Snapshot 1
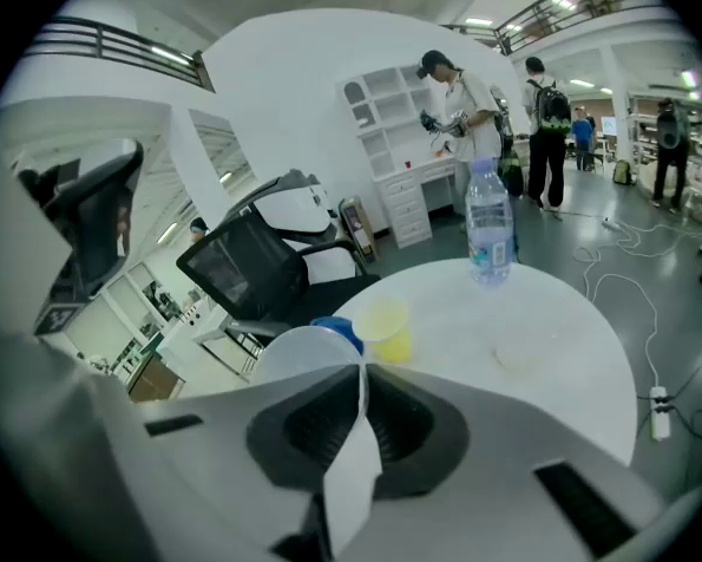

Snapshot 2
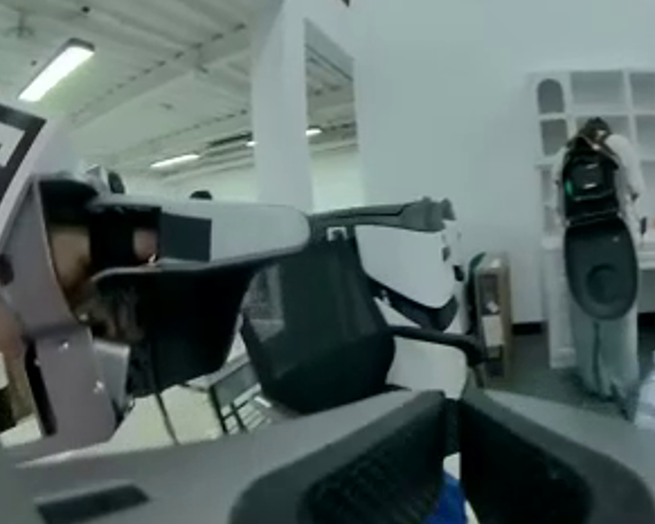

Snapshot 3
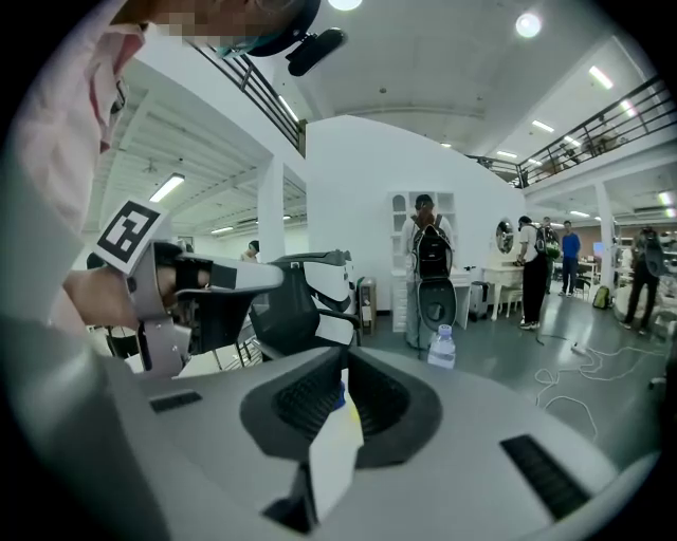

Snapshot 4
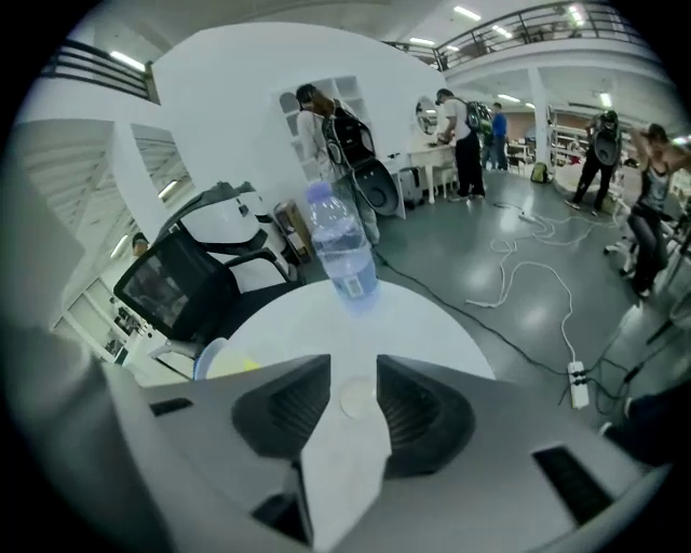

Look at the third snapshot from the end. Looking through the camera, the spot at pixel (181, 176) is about 6.1 m away.
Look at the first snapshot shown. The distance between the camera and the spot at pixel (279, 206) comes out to 0.9 m.
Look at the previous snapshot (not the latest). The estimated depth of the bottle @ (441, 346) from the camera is 0.3 m.
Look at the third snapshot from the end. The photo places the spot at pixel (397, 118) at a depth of 2.3 m.
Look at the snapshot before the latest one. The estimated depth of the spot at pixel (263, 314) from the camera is 0.8 m.
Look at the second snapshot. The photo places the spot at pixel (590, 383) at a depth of 1.3 m.
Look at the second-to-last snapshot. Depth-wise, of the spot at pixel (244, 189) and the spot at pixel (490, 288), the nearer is the spot at pixel (490, 288).
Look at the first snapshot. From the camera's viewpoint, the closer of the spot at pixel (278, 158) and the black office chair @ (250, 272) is the black office chair @ (250, 272).
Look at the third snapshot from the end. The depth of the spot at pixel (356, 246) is 1.2 m.
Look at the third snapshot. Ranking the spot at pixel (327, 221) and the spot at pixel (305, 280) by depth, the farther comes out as the spot at pixel (327, 221).
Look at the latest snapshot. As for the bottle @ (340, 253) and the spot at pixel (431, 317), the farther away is the spot at pixel (431, 317).
